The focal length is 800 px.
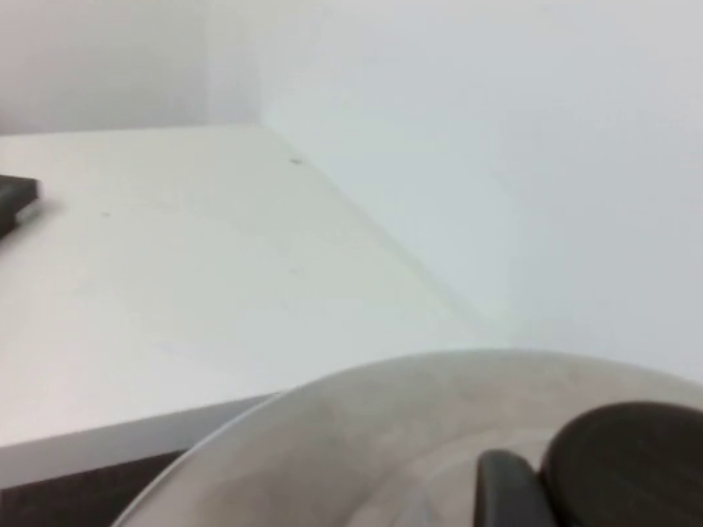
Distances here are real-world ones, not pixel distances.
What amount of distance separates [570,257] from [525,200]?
4.9cm

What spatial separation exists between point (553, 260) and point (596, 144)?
0.07 meters

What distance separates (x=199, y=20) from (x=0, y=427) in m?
0.61

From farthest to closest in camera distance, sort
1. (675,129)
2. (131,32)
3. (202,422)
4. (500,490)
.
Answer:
1. (131,32)
2. (202,422)
3. (675,129)
4. (500,490)

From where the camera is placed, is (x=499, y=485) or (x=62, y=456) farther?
(x=62, y=456)

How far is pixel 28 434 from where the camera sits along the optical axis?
16.42 inches

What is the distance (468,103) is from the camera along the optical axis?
51.5 cm

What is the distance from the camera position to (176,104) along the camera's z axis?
0.96 meters

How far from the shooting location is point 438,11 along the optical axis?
1.741 ft

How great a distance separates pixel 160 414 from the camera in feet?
1.45

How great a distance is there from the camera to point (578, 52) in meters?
0.42

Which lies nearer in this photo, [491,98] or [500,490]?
[500,490]

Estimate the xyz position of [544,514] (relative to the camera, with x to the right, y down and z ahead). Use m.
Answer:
(0.023, 0.030, 0.095)

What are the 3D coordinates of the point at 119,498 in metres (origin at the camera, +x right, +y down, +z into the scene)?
(-0.117, 0.119, 0.401)

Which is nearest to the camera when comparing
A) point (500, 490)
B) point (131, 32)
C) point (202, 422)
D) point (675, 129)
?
point (500, 490)

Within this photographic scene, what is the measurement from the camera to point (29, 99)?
88.4 centimetres

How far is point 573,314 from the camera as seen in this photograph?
454 millimetres

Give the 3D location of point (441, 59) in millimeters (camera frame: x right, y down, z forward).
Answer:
(59, -134, 536)

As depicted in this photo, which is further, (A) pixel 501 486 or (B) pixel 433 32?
(B) pixel 433 32

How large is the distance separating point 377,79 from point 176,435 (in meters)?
0.31

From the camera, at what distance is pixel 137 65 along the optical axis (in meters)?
0.91

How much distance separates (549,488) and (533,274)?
0.39m

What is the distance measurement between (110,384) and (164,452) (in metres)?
0.05
